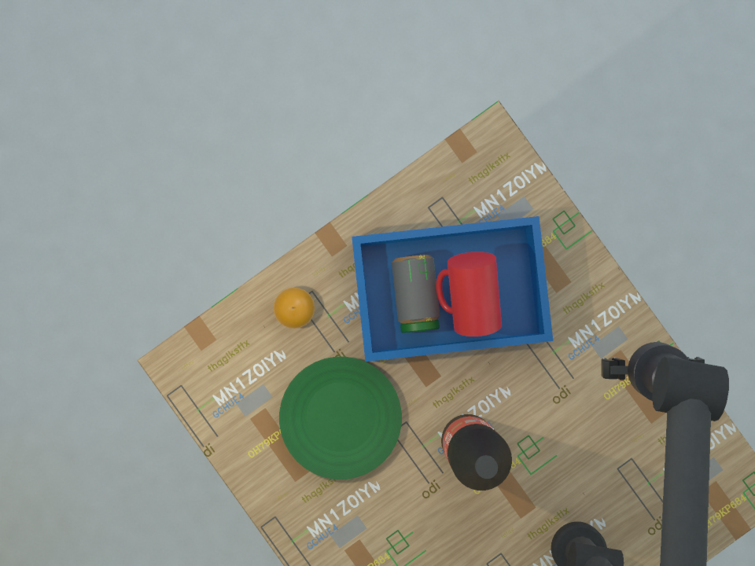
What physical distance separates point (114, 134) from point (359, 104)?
1.929 feet

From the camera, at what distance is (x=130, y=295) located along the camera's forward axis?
8.461 ft

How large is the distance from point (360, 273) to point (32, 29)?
1.32m

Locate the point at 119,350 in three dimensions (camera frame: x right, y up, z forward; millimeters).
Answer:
(-611, -161, 2575)

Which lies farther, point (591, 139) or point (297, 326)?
point (591, 139)

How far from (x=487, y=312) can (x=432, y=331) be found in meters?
0.15

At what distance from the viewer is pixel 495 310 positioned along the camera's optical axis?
5.528 feet

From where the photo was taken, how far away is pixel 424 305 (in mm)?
1727

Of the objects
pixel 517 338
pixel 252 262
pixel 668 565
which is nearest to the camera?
pixel 668 565

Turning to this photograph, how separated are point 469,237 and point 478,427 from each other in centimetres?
35.5

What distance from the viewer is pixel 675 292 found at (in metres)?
2.58

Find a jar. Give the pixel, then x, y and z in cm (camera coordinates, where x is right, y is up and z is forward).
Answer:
(416,293), at (6.2, -1.7, 172.6)

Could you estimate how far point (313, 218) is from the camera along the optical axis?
8.478 feet

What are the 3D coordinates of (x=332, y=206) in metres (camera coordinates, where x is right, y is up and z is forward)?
(-0.108, 0.183, 2.585)

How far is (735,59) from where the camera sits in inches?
102.18

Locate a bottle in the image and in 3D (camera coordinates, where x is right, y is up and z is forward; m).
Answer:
[476, 452], at (0.138, -0.237, 1.515)

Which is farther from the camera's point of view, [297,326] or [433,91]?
[433,91]

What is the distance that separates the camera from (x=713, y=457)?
1.79 meters

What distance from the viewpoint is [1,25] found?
259.6 cm
